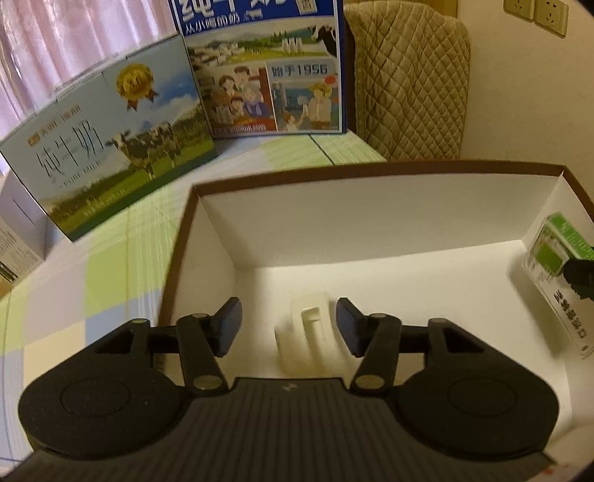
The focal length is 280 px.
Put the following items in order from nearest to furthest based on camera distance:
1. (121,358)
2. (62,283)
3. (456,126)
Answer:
(121,358)
(62,283)
(456,126)

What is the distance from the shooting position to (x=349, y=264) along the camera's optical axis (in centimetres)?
26.8

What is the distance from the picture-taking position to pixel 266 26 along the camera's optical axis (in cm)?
28.1

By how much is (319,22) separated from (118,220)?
38.6 cm

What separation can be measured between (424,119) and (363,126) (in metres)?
0.197

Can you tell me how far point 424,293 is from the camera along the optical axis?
239mm

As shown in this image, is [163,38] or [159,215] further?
[159,215]

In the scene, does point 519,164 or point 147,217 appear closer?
point 519,164

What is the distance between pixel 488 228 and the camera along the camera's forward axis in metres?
0.232

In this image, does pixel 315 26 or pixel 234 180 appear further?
pixel 315 26

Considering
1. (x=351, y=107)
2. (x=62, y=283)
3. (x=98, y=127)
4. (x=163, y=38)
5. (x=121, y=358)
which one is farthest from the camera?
(x=351, y=107)

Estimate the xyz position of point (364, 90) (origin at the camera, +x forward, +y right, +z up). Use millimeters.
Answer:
(462, 141, 278)

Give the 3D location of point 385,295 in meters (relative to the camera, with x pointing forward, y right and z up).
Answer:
(0.244, 0.089, -0.055)

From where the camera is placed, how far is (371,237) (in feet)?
0.789

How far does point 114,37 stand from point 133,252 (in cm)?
111.1

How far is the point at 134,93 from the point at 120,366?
32.8 centimetres

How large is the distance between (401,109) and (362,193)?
1.436ft

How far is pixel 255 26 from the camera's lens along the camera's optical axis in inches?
11.06

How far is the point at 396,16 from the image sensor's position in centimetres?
38.4

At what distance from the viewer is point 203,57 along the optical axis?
0.320 meters

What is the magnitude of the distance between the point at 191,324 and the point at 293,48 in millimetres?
352

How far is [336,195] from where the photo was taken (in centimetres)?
20.0

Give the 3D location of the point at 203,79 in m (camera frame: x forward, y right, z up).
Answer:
(0.348, -0.128, 0.233)
